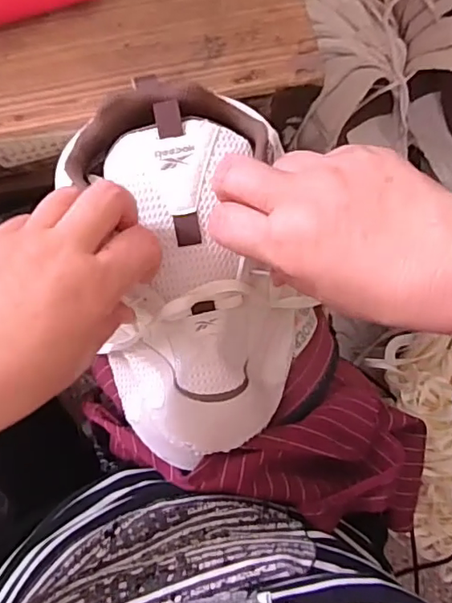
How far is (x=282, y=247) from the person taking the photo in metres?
0.262

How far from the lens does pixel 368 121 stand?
679 mm

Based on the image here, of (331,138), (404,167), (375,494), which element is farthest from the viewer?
(331,138)

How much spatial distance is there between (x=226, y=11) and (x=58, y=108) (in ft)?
0.438

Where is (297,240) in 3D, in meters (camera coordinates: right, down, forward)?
(0.033, -0.028, 0.258)

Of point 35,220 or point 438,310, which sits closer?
point 438,310

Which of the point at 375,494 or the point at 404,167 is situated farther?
the point at 375,494

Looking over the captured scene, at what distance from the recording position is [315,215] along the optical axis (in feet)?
0.831

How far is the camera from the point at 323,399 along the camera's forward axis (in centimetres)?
39.4

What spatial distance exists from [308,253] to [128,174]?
0.455 feet

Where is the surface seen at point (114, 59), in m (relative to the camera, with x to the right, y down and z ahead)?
(-0.076, -0.163, 0.378)

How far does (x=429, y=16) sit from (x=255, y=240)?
502 mm

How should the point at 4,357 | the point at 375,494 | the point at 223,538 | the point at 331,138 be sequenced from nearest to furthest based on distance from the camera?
1. the point at 4,357
2. the point at 223,538
3. the point at 375,494
4. the point at 331,138

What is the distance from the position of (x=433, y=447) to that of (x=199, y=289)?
43.6cm

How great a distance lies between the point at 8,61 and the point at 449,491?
24.90 inches

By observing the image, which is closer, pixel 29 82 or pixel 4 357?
pixel 4 357

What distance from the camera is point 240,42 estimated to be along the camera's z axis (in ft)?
1.275

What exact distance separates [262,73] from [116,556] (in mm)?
337

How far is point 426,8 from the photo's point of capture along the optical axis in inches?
24.94

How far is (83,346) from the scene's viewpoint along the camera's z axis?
26.8 cm

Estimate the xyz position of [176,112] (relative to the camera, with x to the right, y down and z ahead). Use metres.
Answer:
(-0.030, -0.113, 0.334)

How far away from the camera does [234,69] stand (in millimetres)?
386

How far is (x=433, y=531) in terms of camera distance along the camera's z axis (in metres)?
0.662
